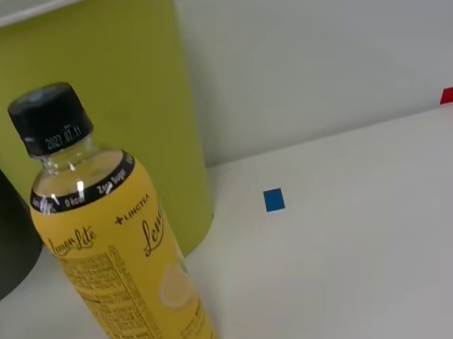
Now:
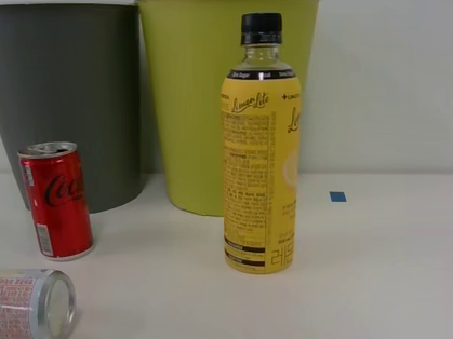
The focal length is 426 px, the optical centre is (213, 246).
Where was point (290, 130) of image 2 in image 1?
[148, 252]
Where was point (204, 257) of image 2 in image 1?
out of view
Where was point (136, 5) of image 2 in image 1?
out of view
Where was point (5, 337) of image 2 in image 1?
out of view
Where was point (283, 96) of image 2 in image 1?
[117, 221]
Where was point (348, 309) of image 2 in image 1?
out of view
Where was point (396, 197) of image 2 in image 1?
[343, 182]
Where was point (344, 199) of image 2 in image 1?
[281, 202]
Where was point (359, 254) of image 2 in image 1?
[305, 320]
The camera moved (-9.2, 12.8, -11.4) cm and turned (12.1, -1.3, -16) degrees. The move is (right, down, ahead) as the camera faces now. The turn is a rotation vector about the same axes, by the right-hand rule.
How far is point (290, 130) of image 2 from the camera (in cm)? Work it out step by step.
Same point in image 1: (148, 252)
Lens distortion: small
Without the rotation = (148, 252) rotated by (-12.1, 1.3, 16) degrees = (145, 325)
Shift in y = 325 - 130 = 195 px
Pixels from centre = 325 - 246 = 79 px
Depth = (focal length * move down - pixels from centre * move ahead) / shift = (426 * 12.8 - 79 * (-11.4)) / 195 = (5452.8 - (-900.6)) / 195 = 6353.4 / 195 = 32.6 cm
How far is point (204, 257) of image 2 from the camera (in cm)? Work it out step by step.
Same point in image 1: out of view, so can't triangulate
Depth ~ 40.9 cm
